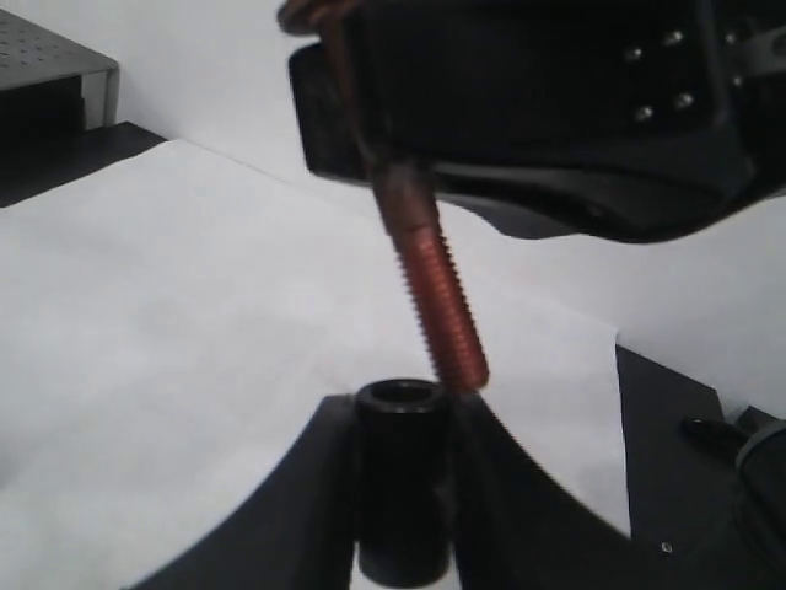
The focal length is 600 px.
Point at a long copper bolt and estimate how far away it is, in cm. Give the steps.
Pixel: (402, 187)
Edge pixels: (396, 164), (465, 392)
Apparent size = √((465 - 396)² + (392 - 164)²) = 238 px
Real size ≈ 4.4 cm
Depth = focal length · real size / apparent size = 600 · 4.4 / 238 = 11.1 cm
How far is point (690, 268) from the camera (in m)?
0.553
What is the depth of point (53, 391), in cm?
38.0
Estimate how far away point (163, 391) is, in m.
0.408
